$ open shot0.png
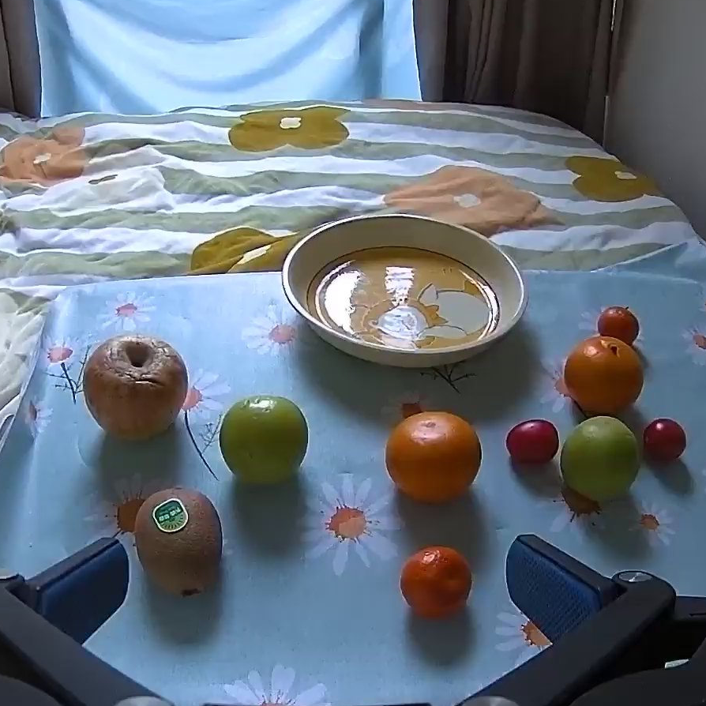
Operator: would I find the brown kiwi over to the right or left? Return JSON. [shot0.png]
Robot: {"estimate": "left"}
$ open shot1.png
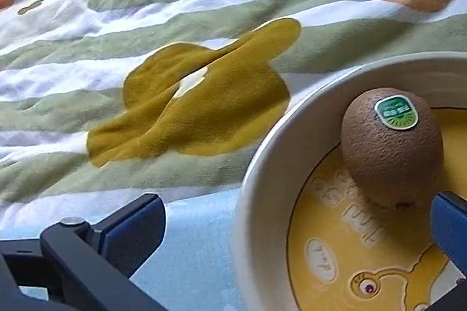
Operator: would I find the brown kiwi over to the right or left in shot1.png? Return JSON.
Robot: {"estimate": "right"}
